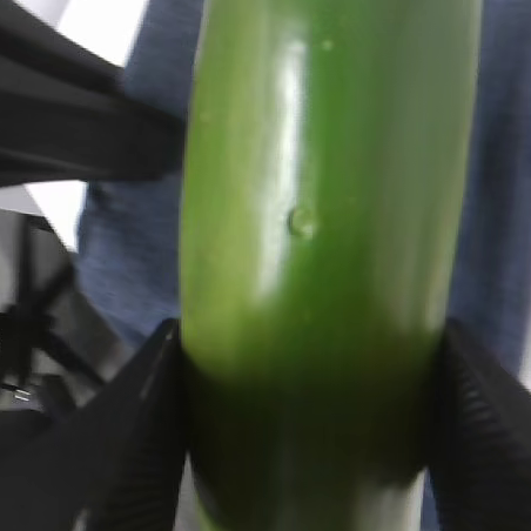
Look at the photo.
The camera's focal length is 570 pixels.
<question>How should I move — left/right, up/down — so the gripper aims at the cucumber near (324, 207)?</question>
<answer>right: 0.002m, up: 0.042m</answer>
